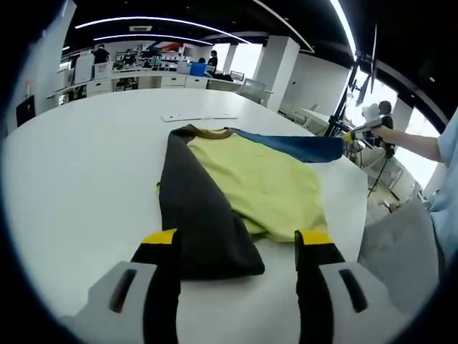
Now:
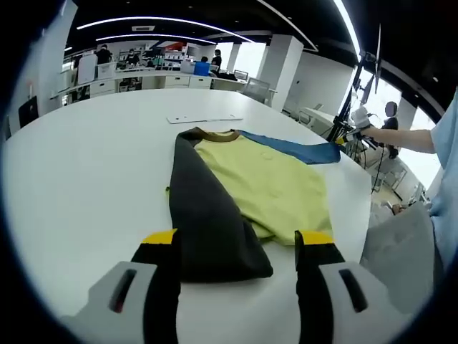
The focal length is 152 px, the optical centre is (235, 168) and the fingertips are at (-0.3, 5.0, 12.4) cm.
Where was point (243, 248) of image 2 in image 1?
[234, 244]
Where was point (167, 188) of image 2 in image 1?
[157, 184]
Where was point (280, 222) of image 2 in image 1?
[274, 218]
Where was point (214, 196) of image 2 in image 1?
[205, 192]
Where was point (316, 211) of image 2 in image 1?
[311, 208]
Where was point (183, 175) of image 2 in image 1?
[175, 172]
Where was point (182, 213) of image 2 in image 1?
[172, 209]
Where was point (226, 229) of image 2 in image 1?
[216, 224]
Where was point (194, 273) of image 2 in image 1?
[186, 271]
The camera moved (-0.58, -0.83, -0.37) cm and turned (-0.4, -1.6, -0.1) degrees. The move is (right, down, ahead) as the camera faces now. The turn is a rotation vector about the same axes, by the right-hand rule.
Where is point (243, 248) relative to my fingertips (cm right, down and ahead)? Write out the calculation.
Same point in image 1: (234, 244)
Lens distortion: small
With the camera's turn undone = (234, 244) rotated by (0.4, 1.6, 0.1) degrees = (238, 243)
Disparity in x = 238 - 243 = -5 px, too small to triangulate
Depth ~ 13.9 cm
Right of the camera ~ 0.8 cm
Down from the camera ~ 8.1 cm
Offset = (right, down, depth) - fingertips = (0.8, 8.1, 13.9) - (-0.3, 5.0, 12.4) = (1.1, 3.1, 1.5) cm
Between the fingers? no
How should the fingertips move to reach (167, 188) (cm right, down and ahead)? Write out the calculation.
Same point in image 1: (157, 184)
Lens distortion: small
With the camera's turn undone = (157, 184) rotated by (0.4, 1.6, 0.1) degrees = (162, 183)
Disparity in x = 162 - 167 = -5 px, too small to triangulate
Depth ~ 21.3 cm
Right of the camera ~ -10.5 cm
Down from the camera ~ 3.1 cm
Offset = (right, down, depth) - fingertips = (-10.5, 3.1, 21.3) - (-0.3, 5.0, 12.4) = (-10.2, -1.9, 8.9) cm
Between the fingers? no
